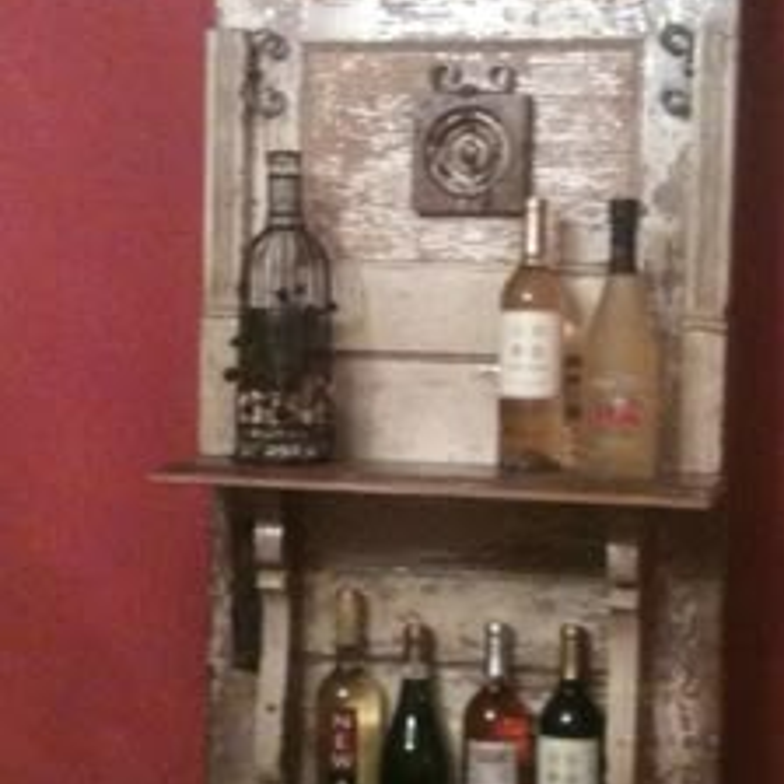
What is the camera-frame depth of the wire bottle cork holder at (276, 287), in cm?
197.3
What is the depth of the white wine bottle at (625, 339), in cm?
193.6
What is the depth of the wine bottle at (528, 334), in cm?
194.4
